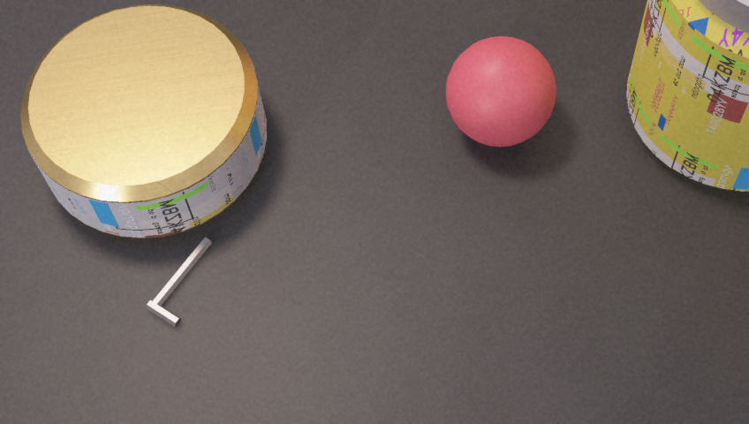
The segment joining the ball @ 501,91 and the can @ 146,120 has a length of 12.4 cm.
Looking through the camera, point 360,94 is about 44.9 cm away.
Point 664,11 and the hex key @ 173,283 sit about 19.0 cm from each other.
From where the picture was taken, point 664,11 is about 37.2 cm away.
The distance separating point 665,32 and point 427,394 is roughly 14.2 cm.
